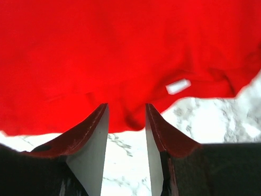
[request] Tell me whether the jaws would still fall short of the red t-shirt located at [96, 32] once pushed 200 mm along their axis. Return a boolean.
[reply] false
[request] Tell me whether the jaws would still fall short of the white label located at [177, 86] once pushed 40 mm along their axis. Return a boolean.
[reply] true
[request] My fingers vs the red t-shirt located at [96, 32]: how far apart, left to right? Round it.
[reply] Roughly 3 cm left for the red t-shirt located at [96, 32].
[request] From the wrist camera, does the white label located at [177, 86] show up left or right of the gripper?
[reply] For the white label located at [177, 86], it's right.
